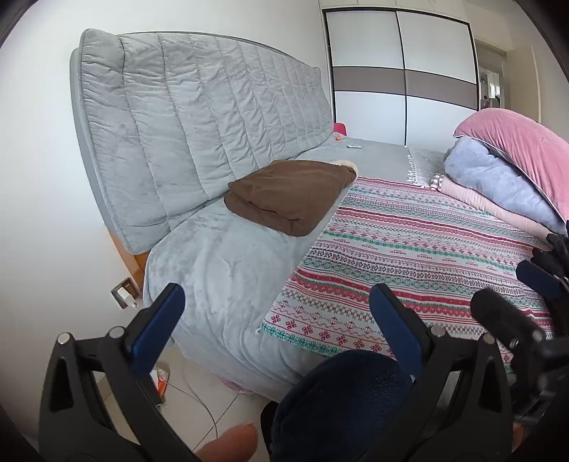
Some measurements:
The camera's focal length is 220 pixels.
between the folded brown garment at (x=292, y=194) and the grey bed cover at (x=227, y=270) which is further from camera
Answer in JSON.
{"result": "folded brown garment"}
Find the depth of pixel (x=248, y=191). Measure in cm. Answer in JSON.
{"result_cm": 64}
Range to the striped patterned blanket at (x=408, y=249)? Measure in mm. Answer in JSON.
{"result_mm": 464}
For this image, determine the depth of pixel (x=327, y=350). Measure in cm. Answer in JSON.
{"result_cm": 29}
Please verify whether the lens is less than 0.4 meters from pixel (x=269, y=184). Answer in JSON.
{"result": false}
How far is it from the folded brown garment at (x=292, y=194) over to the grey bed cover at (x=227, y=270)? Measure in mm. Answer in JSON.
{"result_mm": 284}
